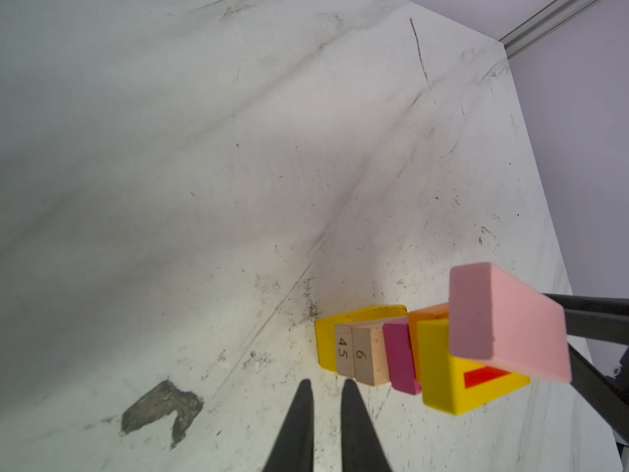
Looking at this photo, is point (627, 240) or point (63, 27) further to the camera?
point (627, 240)

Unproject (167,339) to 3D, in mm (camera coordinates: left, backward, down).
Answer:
(71, -140, 47)

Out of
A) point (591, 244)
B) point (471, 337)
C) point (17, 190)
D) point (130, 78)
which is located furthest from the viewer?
point (591, 244)

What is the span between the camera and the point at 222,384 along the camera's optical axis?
0.15 meters

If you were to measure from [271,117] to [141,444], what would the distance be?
0.18 m

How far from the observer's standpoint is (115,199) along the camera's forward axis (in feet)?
0.46

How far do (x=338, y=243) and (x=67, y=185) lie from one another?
149mm

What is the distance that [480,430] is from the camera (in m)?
0.25

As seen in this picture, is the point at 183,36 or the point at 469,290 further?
the point at 183,36

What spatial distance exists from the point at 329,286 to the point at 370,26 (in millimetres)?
239

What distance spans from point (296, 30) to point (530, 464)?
0.46 metres

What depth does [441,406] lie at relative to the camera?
0.11m

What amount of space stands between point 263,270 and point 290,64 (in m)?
0.14

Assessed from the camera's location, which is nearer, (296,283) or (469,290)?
(469,290)

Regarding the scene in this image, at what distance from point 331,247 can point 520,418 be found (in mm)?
296

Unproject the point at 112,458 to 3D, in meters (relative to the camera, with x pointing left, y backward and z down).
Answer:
(0.084, -0.123, 0.087)

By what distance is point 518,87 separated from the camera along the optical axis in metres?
0.51

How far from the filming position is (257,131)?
185 mm

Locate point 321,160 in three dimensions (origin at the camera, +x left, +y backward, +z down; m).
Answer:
(-0.006, -0.209, -0.052)

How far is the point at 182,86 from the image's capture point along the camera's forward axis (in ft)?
0.54

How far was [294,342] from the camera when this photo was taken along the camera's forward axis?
0.569 feet

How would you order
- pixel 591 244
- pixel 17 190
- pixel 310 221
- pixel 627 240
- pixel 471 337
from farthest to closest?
pixel 591 244 > pixel 627 240 > pixel 310 221 > pixel 17 190 > pixel 471 337

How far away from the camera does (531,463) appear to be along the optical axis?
0.29m
